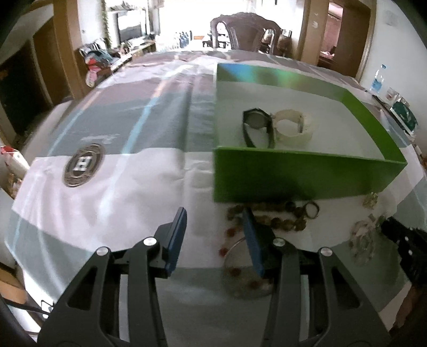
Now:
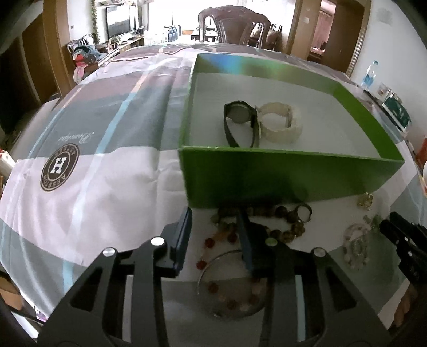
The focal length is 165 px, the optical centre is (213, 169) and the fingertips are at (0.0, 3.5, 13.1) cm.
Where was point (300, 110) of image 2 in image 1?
[311, 117]
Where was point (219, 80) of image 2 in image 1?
[237, 88]
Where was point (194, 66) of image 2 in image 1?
[216, 76]
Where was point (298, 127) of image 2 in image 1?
[309, 133]
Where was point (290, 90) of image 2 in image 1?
[302, 97]
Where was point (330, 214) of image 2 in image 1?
[337, 211]
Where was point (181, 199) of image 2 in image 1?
[207, 194]
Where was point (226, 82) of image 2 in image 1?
[244, 90]
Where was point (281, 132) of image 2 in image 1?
[294, 137]
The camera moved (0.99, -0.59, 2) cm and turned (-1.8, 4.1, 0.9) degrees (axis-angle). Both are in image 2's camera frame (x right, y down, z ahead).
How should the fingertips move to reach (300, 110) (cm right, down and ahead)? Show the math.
Same point in image 1: (311, 117)
Lens distortion: too large to triangulate
Depth by eye ~ 24.8 cm
Right of the camera ~ 15.3 cm
Down from the camera ~ -10.3 cm
From the fingertips = (right, down, depth) - fingertips = (15.3, -10.3, 24.8) - (0.0, 3.5, 13.1) = (15.3, -13.8, 11.7) cm
Between the fingers? no
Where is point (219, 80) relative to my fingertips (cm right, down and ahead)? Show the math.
Same point in image 1: (237, 88)
Lens distortion: too large to triangulate
Depth by eye ~ 23.5 cm
Right of the camera ~ 0.9 cm
Down from the camera ~ -14.1 cm
From the fingertips = (right, down, depth) - fingertips = (0.9, -14.1, 23.5) - (0.0, 3.5, 13.1) = (0.9, -17.6, 10.4) cm
Between the fingers? no
